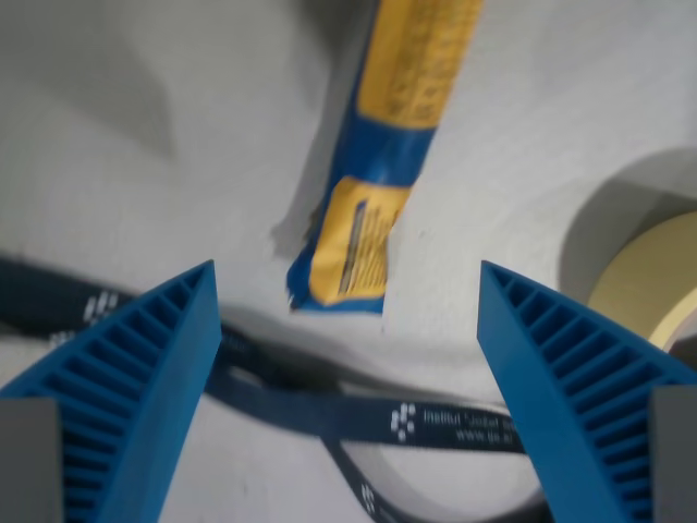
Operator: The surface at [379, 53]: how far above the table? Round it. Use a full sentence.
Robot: Measured up from the table, the surface at [379, 53] is at 3 cm.
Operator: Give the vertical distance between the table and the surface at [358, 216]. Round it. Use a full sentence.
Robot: Relative to the table, the height of the surface at [358, 216] is 3 cm.
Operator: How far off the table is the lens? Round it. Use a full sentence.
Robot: The lens's height over the table is 25 cm.
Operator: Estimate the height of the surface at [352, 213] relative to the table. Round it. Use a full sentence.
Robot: Relative to the table, the height of the surface at [352, 213] is 3 cm.
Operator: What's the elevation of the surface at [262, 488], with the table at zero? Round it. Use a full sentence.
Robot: The surface at [262, 488] is 0 cm above the table.
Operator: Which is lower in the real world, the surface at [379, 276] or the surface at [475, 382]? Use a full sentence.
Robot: The one that's lower is the surface at [475, 382].
